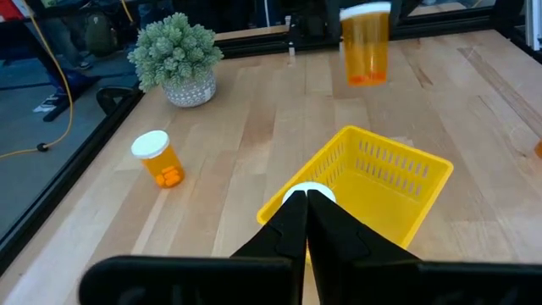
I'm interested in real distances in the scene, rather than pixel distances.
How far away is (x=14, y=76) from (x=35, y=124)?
59.00 inches

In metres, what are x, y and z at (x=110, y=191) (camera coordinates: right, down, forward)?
(-0.218, 0.049, 0.364)

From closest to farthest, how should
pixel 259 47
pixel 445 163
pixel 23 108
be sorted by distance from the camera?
pixel 445 163
pixel 259 47
pixel 23 108

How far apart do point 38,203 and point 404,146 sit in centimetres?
44.4

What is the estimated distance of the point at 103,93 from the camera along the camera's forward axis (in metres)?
0.527

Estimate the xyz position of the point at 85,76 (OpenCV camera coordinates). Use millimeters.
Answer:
(-1801, -752, 2595)

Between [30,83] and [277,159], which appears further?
[30,83]

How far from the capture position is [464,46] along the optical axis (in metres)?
0.506

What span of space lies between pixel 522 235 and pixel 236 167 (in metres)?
0.303

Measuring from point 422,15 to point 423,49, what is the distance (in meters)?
0.125

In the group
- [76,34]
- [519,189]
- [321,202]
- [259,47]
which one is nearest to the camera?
[321,202]

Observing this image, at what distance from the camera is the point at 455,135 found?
0.344 meters

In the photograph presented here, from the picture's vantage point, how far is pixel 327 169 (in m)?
0.295

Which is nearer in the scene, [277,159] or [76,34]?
[277,159]

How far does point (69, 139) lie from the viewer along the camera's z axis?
2.003 metres

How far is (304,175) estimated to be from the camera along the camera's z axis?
0.266 m

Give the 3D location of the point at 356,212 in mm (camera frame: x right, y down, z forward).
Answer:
(87, 59, 285)

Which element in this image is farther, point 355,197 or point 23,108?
point 23,108

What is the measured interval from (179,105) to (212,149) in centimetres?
13.4

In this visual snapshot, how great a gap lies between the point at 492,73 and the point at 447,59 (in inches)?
2.94

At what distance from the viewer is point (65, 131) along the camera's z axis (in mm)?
2094

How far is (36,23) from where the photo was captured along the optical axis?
5.927 feet

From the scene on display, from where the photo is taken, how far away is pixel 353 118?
1.314 feet
